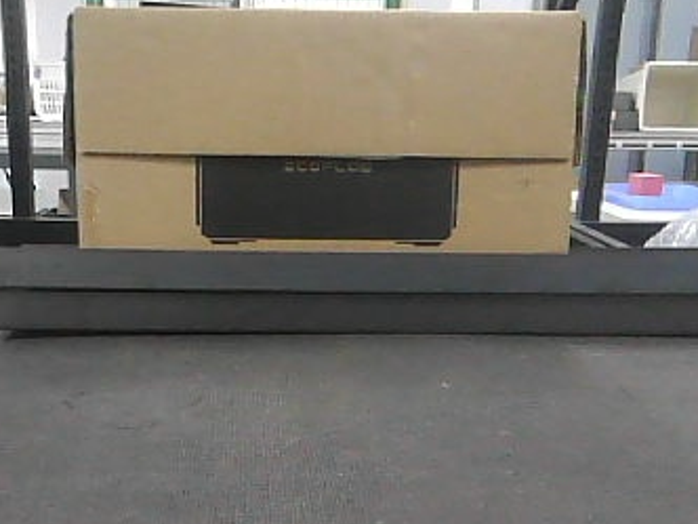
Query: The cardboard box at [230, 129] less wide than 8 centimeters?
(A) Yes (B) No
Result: B
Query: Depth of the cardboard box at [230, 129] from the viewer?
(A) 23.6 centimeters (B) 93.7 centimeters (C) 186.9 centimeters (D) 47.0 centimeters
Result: B
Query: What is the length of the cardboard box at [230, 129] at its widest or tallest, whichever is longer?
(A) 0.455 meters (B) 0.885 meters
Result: A
